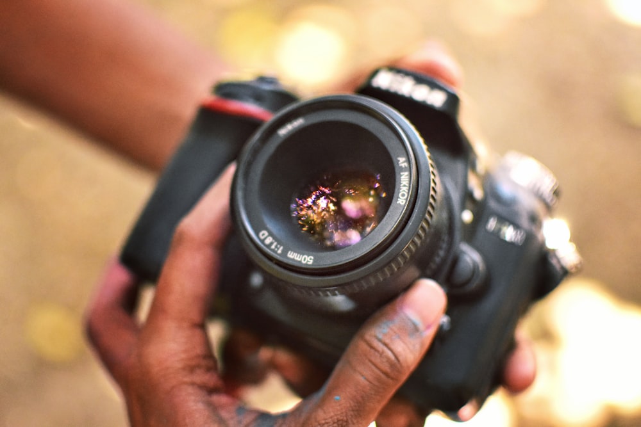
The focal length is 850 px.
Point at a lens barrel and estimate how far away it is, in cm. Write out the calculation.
Location: (338, 156)
Opposite edges: (232, 191), (440, 194)
Apparent span = √((440 - 232)² + (194 - 191)²) = 208 px
True span ≈ 6.3 cm
Distance from the camera = focal length × true span / apparent span = 850 × 6.3 / 208 = 25.7 cm
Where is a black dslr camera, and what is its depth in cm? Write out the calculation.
Location: (365, 221)
Opposite edges: (173, 161), (554, 285)
Apparent span = √((554 - 173)² + (285 - 161)²) = 401 px
True span ≈ 13.0 cm
Distance from the camera = focal length × true span / apparent span = 850 × 13.0 / 401 = 27.6 cm
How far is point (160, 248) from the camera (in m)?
0.296
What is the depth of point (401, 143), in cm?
25.1
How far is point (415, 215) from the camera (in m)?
0.242
